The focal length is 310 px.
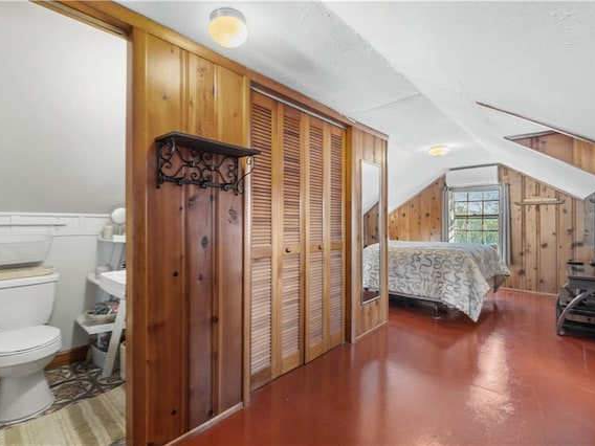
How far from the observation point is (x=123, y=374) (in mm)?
2323

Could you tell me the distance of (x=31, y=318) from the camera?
220cm

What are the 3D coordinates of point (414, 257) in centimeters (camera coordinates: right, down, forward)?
(151, 44, 397)

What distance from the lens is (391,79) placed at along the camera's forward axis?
2.09m

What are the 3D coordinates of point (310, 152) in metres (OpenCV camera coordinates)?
(0.11, -0.58, 2.52)

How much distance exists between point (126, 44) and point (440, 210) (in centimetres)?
582

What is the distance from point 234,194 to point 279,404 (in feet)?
4.51

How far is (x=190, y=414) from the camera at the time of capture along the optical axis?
165cm

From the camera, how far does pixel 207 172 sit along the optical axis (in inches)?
68.6

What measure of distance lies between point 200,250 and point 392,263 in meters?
3.05

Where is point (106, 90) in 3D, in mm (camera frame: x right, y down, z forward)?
(-1294, -896, 2063)

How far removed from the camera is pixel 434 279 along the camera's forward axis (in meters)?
3.76

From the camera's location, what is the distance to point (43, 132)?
80.1 inches

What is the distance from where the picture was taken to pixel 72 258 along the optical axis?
2.57m

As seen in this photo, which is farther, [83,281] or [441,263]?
[441,263]

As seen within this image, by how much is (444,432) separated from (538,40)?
1881 millimetres

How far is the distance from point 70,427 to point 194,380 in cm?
78

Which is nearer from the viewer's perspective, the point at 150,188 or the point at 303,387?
the point at 150,188

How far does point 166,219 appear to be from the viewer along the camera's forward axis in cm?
155

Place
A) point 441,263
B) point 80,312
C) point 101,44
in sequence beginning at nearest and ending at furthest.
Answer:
point 101,44 → point 80,312 → point 441,263

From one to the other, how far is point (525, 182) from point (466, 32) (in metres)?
5.25

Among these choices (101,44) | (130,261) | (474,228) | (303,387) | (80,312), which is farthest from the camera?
(474,228)

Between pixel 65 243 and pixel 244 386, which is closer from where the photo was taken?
pixel 244 386
